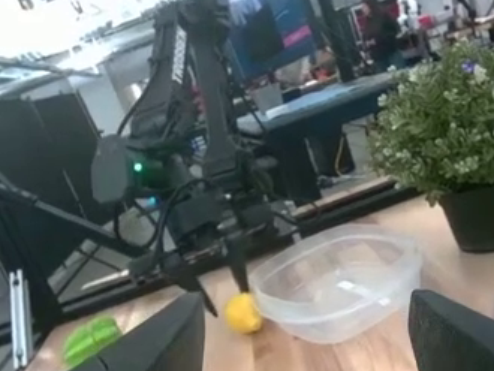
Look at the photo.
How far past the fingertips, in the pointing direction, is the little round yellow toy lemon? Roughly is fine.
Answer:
36 cm.
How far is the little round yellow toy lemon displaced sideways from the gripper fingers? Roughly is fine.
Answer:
Left 3 cm.
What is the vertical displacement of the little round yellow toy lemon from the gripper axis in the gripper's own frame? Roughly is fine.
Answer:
Down 22 cm.
